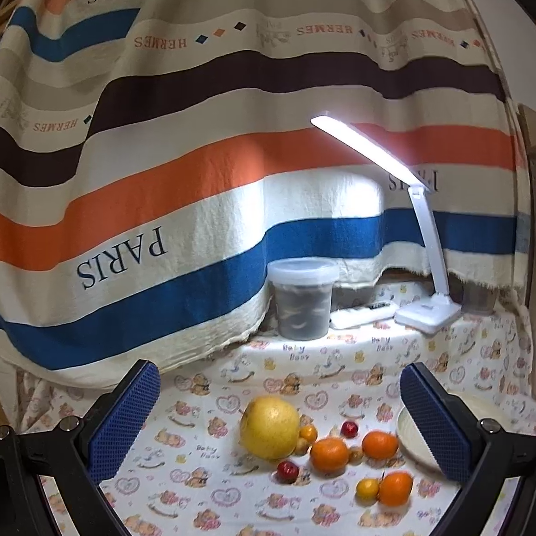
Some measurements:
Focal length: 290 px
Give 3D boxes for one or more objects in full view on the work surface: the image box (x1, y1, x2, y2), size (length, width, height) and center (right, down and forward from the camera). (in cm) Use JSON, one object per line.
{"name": "orange tangerine", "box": [377, 472, 413, 507], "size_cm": [3.9, 2.5, 4.2], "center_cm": [13.9, 25.2, 22.1]}
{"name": "small yellow citrus fruit", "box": [356, 478, 379, 501], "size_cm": [2.6, 1.8, 2.5], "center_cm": [11.1, 25.8, 23.9]}
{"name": "orange tangerine", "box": [310, 437, 349, 472], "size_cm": [4.7, 3.1, 3.9], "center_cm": [7.6, 24.3, 29.9]}
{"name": "orange tangerine", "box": [362, 431, 399, 459], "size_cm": [4.9, 2.4, 4.0], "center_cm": [14.5, 24.0, 29.9]}
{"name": "yellow pomelo", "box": [240, 396, 300, 460], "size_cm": [7.5, 4.3, 8.7], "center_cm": [0.1, 21.8, 32.2]}

